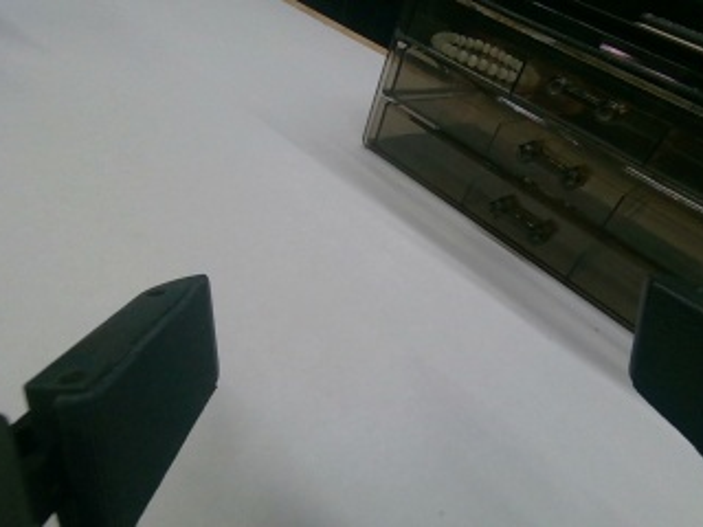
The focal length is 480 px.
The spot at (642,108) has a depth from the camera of 20 cm.
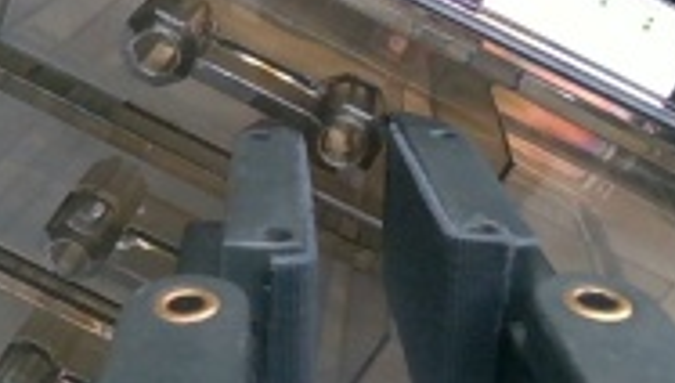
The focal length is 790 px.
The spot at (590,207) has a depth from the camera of 10 cm.
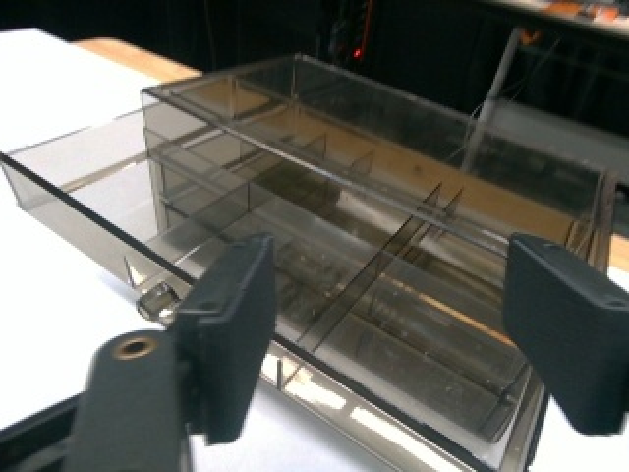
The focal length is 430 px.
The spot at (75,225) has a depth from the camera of 17 cm.
